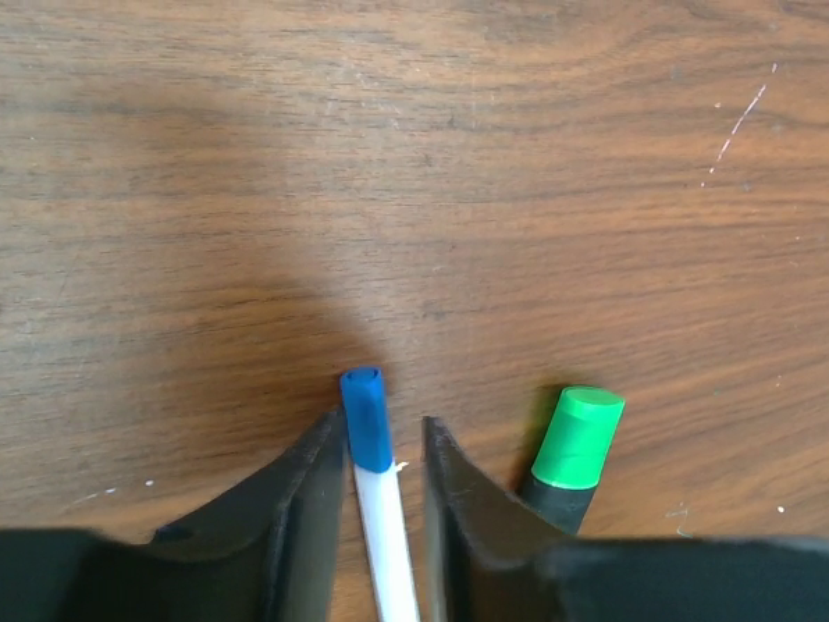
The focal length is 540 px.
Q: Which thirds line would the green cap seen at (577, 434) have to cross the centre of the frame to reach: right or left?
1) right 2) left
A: 2
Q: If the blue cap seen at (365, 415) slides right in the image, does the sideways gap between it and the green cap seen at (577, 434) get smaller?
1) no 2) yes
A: 2
